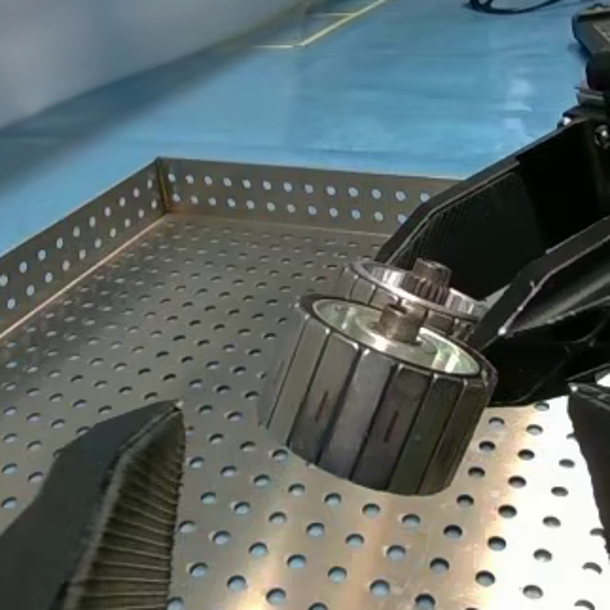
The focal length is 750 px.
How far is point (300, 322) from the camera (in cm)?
11.5
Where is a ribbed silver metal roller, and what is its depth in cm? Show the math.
Position in the image: (376, 396)
Edge pixels: (283, 356), (472, 429)
Span in the image = √((472 - 283)² + (429 - 356)²) = 203 px
True span ≈ 3.0 cm
Depth = focal length · true span / span in the image = 750 · 3.0 / 203 = 11.1 cm
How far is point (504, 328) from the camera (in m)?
0.121
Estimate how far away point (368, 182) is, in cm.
44.4
